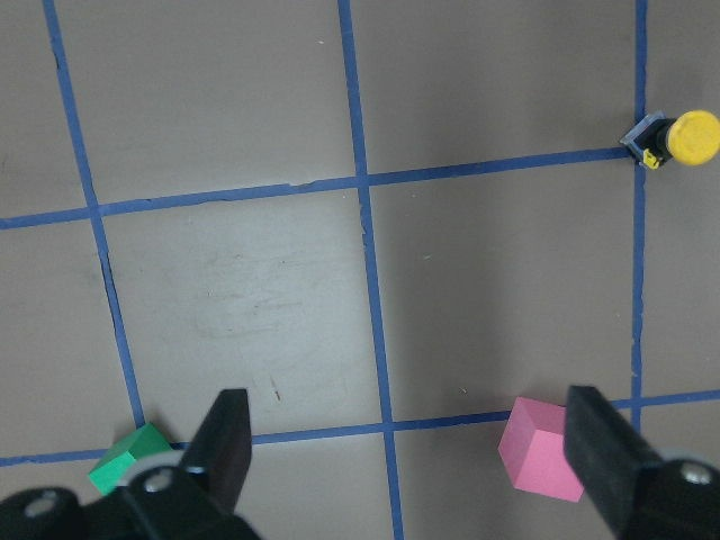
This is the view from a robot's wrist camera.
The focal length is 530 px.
Estimate the camera's range to pixel (82, 81). (Unit: centimeters) I'd say 43.6 centimetres.
For the log: distance between pixel (326, 159) and pixel (629, 282)? (Unit: centimeters) Approximately 29.2 centimetres.
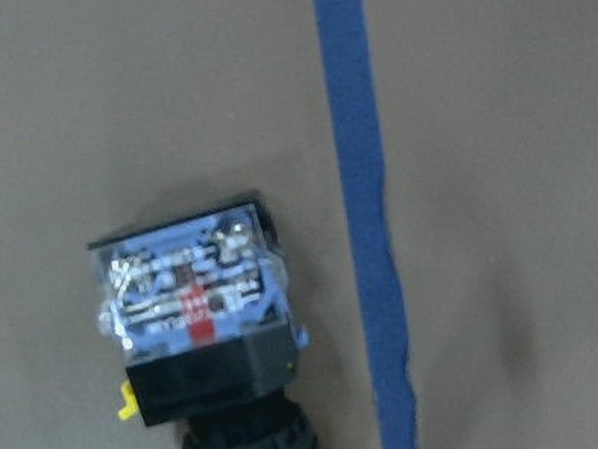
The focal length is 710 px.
Estimate the camera's range to pixel (258, 113). (Unit: centimeters) I'd say 15.2 centimetres.
For the log: distance between pixel (178, 405) and pixel (319, 46)? (Unit: centimeters) Approximately 7.9 centimetres.
